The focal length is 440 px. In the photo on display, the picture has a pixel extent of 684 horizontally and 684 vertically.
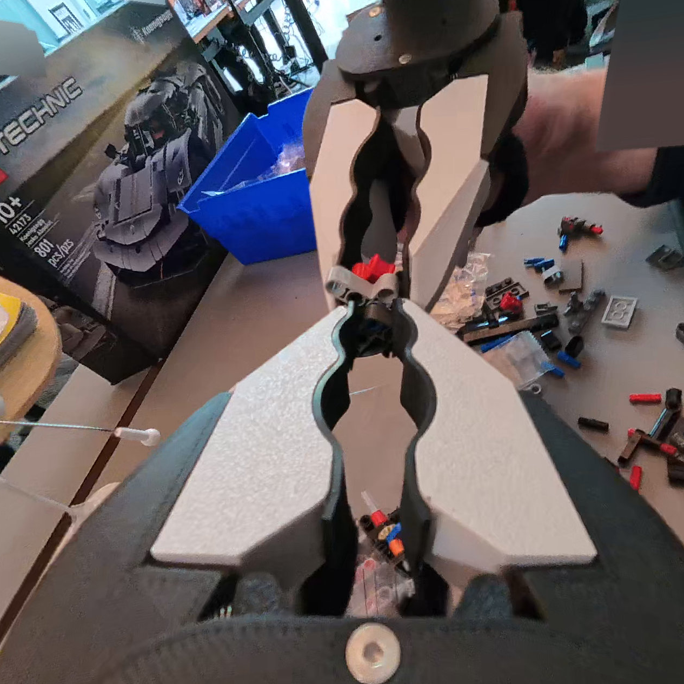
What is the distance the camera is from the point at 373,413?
331 mm

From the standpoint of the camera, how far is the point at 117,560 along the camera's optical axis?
0.065 m

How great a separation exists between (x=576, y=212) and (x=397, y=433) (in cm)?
24.4

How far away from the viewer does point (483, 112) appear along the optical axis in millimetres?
157

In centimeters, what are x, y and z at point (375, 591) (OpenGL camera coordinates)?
(1.8, -12.6, -21.6)

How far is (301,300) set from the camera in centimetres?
46.9

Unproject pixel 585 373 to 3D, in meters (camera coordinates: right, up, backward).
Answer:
(0.159, -0.022, -0.270)

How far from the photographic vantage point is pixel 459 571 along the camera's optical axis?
0.218ft

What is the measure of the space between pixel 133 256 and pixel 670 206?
515 mm

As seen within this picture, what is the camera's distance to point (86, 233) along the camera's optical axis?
461 mm

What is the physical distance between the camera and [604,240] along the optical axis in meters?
0.328

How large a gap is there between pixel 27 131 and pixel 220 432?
47.4cm

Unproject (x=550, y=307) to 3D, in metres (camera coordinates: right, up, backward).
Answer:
(0.155, 0.024, -0.310)

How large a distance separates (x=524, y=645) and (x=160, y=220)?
570mm

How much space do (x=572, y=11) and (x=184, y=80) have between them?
5.193 ft

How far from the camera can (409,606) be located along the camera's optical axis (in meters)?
0.212

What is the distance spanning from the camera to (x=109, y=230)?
1.584 ft

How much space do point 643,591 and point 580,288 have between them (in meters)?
0.298
